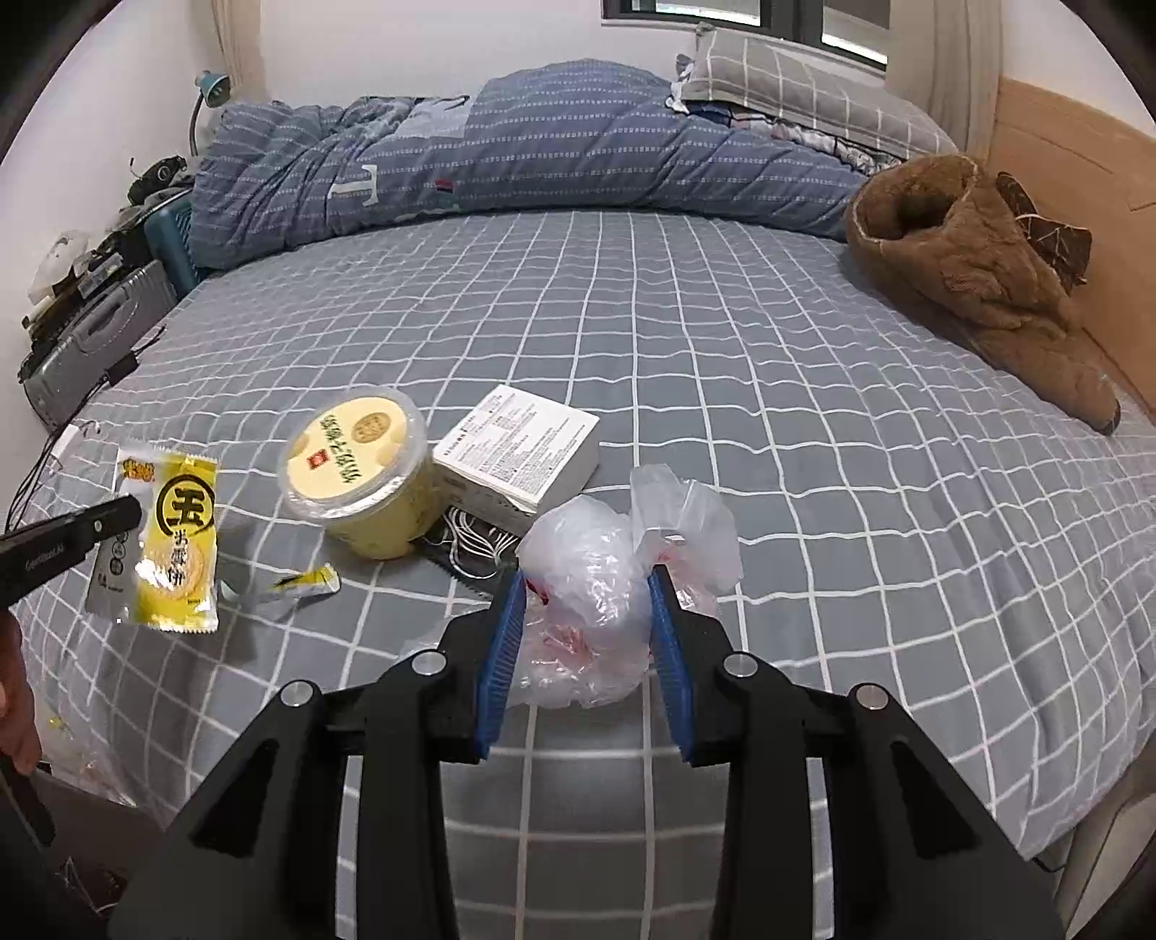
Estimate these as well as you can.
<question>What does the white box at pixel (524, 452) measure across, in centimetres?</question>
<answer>My estimate is 7.8 cm.</answer>
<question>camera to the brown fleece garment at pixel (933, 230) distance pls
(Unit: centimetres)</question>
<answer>38.3 cm.</answer>
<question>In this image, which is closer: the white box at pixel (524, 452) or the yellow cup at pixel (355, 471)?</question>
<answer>Should be the yellow cup.</answer>
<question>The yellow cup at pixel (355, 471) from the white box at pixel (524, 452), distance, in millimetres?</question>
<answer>About 87 mm apart.</answer>
